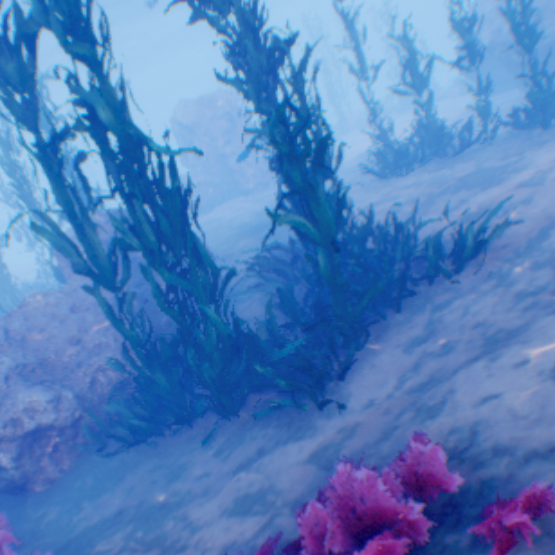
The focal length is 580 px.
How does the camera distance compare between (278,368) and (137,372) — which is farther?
(137,372)

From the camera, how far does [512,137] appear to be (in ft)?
41.1

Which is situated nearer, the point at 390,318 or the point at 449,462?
the point at 449,462

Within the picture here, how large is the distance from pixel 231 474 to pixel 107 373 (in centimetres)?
397

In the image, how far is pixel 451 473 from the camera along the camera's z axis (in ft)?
13.3

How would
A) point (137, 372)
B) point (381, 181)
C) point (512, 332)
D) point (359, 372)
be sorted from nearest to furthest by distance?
point (512, 332), point (359, 372), point (137, 372), point (381, 181)

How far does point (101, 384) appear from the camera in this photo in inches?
364

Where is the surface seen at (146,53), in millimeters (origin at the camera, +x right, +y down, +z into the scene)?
(-12089, -19448, 54368)

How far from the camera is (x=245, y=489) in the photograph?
18.5 ft

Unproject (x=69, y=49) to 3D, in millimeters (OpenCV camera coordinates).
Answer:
(-2218, -2319, 6271)

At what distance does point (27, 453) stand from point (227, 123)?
63.0 feet

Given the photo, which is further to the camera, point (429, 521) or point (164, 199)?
point (164, 199)

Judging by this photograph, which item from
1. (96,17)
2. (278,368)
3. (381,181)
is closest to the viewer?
(278,368)

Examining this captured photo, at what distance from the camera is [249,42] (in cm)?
822

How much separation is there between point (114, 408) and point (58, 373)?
4.30 ft

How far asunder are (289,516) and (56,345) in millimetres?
6484

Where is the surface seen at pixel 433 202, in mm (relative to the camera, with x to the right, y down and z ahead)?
(2468, -1108, 10129)

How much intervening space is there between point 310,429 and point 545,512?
306cm

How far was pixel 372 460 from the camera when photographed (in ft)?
16.0

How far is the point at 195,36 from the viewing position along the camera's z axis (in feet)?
188

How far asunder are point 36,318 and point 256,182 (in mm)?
15093

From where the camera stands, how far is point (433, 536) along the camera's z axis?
3540 millimetres

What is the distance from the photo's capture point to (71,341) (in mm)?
9844
